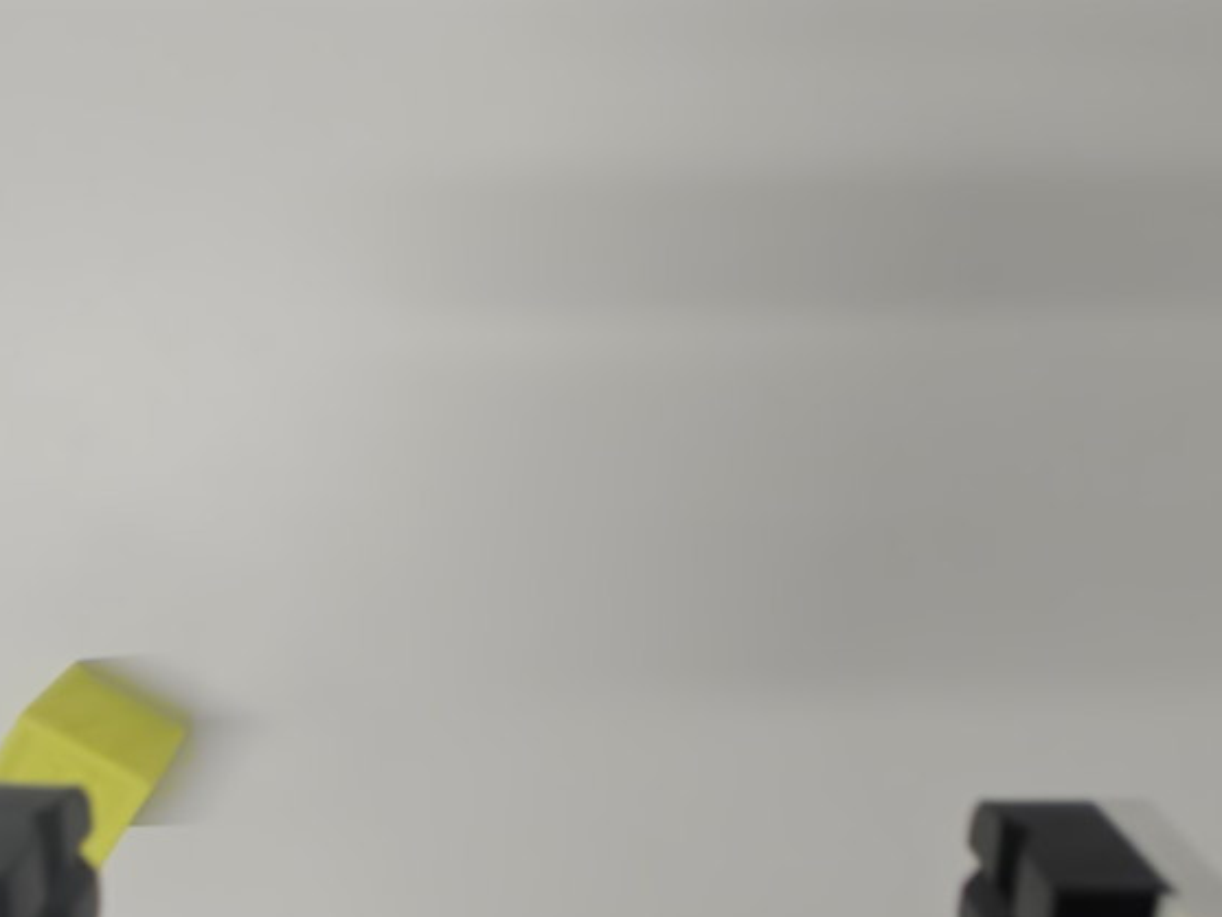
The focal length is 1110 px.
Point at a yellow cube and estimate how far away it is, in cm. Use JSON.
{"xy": [95, 733], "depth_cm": 42.6}
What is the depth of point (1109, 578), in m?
0.470
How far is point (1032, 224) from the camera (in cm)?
43.6
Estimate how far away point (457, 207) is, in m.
0.425
